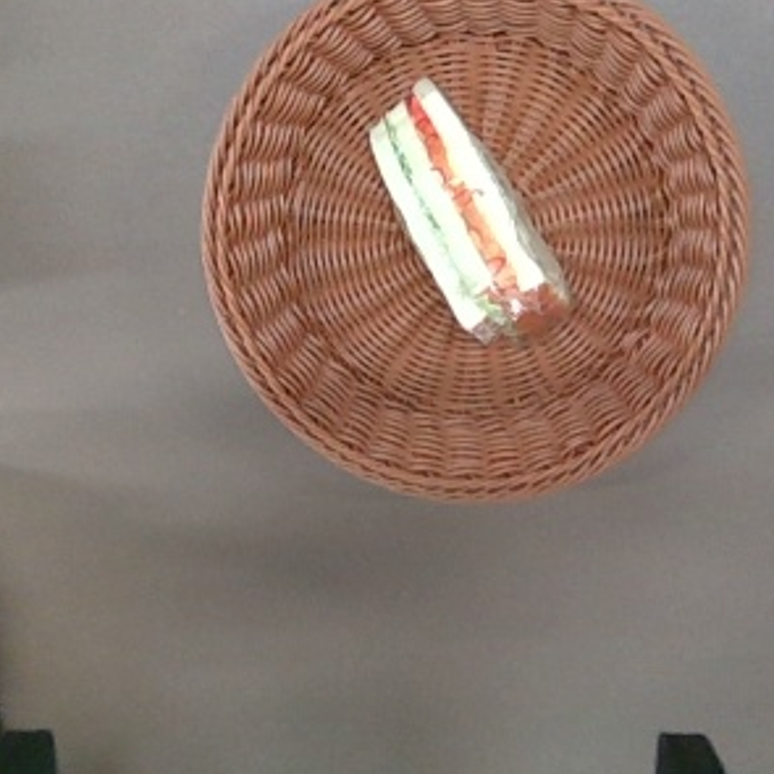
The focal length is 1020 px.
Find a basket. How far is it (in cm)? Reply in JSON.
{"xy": [300, 345], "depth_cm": 59.8}
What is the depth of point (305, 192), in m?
0.59
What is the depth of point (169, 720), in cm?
70.3
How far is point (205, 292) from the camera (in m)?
0.62
